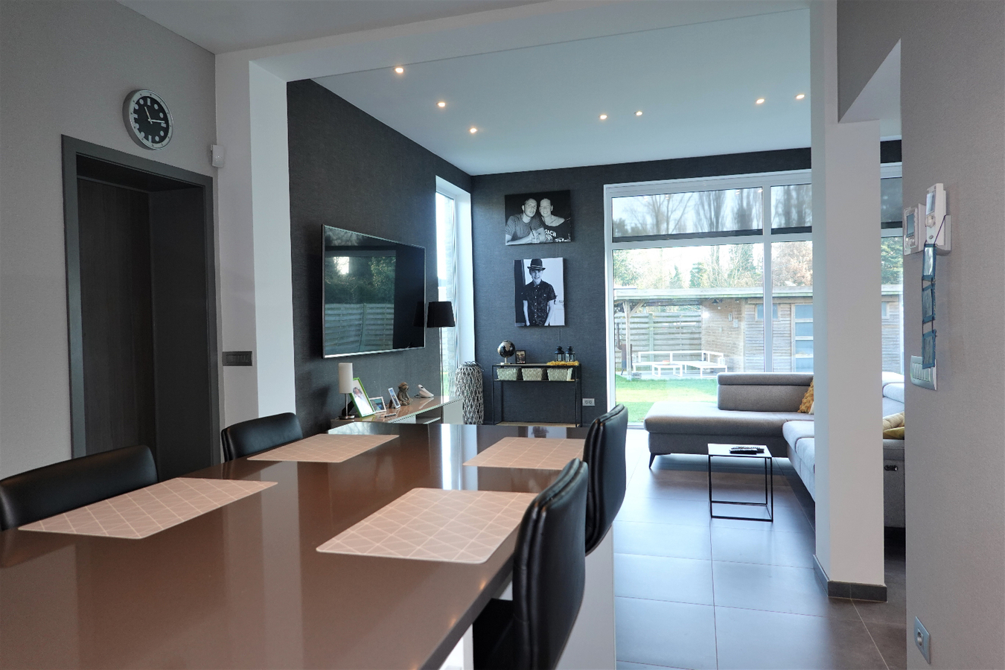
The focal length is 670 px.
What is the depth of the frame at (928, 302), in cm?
178.6
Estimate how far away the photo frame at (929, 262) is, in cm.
182.3
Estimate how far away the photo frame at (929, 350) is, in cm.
183.6
